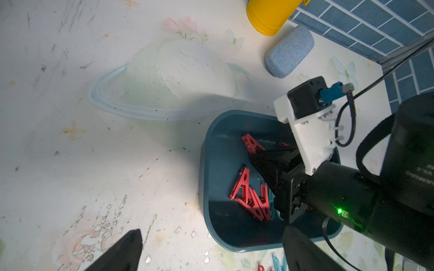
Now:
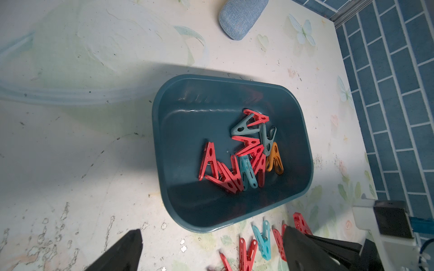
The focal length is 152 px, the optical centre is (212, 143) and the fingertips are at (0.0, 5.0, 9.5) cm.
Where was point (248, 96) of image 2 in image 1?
[285, 132]
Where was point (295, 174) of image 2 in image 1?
[325, 214]
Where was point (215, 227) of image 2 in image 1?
[238, 248]
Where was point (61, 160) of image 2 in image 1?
[128, 160]
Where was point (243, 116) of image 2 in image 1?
[277, 148]
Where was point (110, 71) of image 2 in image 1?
[173, 95]
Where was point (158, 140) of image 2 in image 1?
[208, 158]
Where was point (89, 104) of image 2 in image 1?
[154, 120]
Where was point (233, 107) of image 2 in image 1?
[269, 138]
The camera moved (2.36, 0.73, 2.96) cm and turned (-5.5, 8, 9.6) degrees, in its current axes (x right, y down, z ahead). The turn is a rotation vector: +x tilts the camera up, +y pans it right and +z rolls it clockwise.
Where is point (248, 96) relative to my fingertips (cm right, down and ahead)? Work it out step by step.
Match in image 1: (285, 132)
Lens distortion: small, but non-square pixels can throw off triangulation
Depth by eye ~ 25.2 cm
Right of the camera ~ 5.9 cm
Down from the camera ~ -7.3 cm
From the fingertips = (right, down, depth) - fingertips = (5.9, -7.3, 25.2) - (0.0, 5.0, 9.5) = (5.9, -12.3, 15.7) cm
If I closed now, would that point be between the fingertips? no
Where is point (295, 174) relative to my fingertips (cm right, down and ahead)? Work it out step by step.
Match in image 1: (325, 214)
Lens distortion: small
Without the rotation = (325, 214) rotated by (5.5, -8, -9.6) degrees = (300, 176)
Disparity in x = 300 - 295 = 5 px, too small to triangulate
Depth by eye ~ 27.0 cm
Right of the camera ~ 14.8 cm
Down from the camera ~ 5.1 cm
From the fingertips = (right, down, depth) - fingertips = (14.8, 5.1, 27.0) - (0.0, 5.0, 9.5) = (14.8, 0.1, 17.5) cm
If I closed now, would that point be between the fingertips? no
